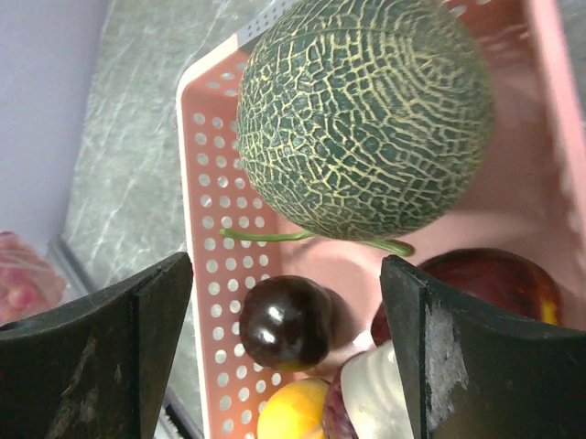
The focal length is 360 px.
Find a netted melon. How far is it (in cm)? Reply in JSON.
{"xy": [367, 105], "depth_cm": 12.2}
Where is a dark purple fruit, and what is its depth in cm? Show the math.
Location: (287, 311)
Opposite edges: (286, 275), (286, 370)
Span in pixels = 370 − 275 = 95 px
Actual span ≈ 6.0 cm
Distance from the camera = focal length × actual span ÷ span in pixels = 360 × 6.0 ÷ 95 = 22.7 cm
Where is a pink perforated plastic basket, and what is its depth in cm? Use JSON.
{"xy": [524, 206], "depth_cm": 18.9}
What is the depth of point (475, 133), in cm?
13.5
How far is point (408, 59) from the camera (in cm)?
12.3
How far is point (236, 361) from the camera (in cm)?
23.9
